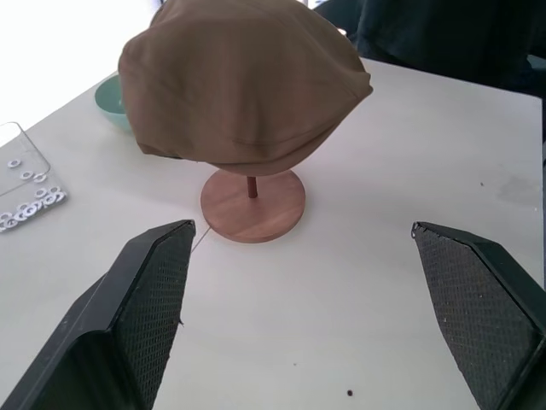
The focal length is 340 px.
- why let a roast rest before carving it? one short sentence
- Resting lets the meat hold on to more of its juices when it's cut.
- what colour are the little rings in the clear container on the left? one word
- White
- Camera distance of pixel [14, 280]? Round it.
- about 38 centimeters
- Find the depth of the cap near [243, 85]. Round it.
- about 24 centimeters
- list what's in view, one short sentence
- A brown cap on a round-based wooden stand, part of a green bowl-like object, a clear container with small rings, a white table and two black gripper fingers.
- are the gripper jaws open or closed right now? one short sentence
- The gripper jaws are open.
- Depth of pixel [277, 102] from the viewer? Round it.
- about 25 centimeters
